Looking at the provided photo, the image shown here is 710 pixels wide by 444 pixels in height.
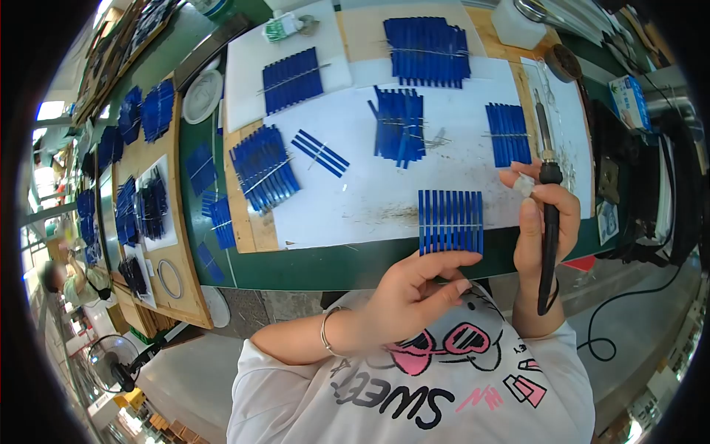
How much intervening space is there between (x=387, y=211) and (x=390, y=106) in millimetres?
107

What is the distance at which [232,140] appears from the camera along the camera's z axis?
0.233m

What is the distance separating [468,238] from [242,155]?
0.268 metres

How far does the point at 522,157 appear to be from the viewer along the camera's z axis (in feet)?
0.653

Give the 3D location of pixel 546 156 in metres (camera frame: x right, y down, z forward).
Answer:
(0.149, -0.058, 0.142)

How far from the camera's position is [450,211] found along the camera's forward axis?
0.214 metres

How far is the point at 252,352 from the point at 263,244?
0.498 ft

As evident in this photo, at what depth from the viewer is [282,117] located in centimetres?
22.1

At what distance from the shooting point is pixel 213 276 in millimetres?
304

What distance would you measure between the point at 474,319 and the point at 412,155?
216 mm

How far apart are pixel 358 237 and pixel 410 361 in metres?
0.147

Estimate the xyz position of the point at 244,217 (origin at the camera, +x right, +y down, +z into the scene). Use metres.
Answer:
(-0.153, -0.010, 0.250)

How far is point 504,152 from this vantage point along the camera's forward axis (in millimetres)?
203

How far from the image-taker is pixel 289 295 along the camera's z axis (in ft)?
3.758

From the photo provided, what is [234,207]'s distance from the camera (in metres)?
0.250

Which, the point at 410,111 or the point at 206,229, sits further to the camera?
the point at 206,229

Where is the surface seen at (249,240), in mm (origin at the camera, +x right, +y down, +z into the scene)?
(-148, 19, 254)

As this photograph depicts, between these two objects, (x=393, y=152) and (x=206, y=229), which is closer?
(x=393, y=152)

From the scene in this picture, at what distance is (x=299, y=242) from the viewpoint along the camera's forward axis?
0.245 m

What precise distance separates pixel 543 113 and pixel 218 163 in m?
0.393
